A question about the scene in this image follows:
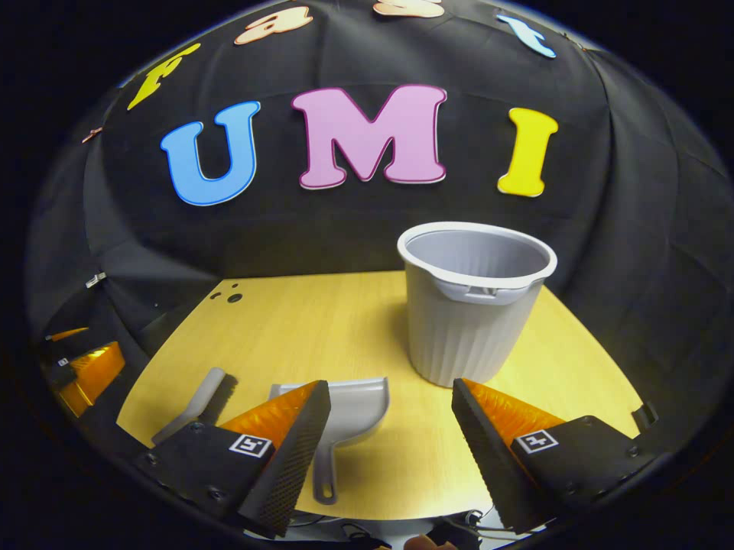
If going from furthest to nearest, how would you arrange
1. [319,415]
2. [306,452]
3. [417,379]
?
[417,379], [319,415], [306,452]

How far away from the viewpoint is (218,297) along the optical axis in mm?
531

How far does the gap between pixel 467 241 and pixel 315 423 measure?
0.312 meters

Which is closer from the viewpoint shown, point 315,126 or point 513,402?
point 513,402

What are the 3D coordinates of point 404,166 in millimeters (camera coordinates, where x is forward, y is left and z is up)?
(432, -71, 243)

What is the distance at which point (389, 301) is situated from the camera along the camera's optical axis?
1.549 feet

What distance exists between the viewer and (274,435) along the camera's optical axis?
75mm

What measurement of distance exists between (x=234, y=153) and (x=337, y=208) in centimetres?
26.9

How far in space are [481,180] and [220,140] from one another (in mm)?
559

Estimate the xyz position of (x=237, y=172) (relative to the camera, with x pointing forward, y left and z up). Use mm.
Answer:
(418, 274, 243)

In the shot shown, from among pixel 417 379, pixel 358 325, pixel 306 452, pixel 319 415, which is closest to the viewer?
pixel 306 452

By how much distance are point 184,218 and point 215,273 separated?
19.8 cm

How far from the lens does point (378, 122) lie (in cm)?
37.4

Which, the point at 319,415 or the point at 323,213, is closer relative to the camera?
the point at 319,415

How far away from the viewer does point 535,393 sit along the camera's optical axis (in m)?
0.233

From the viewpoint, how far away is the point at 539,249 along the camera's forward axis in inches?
9.23

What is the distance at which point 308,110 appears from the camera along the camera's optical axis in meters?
0.351

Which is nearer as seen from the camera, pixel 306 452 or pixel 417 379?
pixel 306 452

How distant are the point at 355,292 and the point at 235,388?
0.317 meters

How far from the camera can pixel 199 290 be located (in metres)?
0.589

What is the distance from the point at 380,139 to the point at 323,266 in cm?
35.8

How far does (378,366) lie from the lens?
32.1cm

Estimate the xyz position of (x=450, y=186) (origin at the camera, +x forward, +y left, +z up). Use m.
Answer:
(0.459, -0.171, 0.210)
